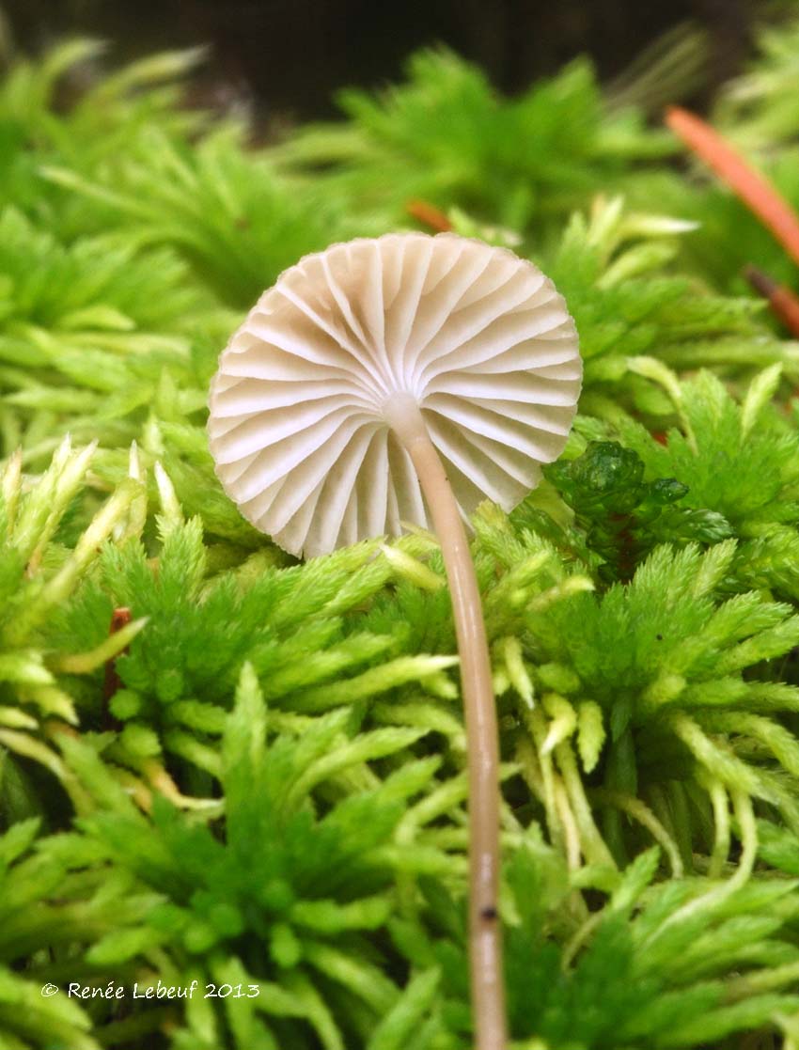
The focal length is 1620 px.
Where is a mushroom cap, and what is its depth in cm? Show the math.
Location: (384, 352)
Opposite edges: (214, 460), (567, 312)
Span in the image = sqrt((567 - 214)**2 + (460 - 312)**2) = 383 px
Actual span ~ 2.6 cm
Depth = focal length * actual span / span in the image = 1620 * 2.6 / 383 = 11.0 cm
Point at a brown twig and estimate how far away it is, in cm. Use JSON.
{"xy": [111, 664], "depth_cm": 9.9}
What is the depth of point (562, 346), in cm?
10.8
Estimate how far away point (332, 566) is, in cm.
10.5
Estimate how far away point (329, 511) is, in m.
0.113
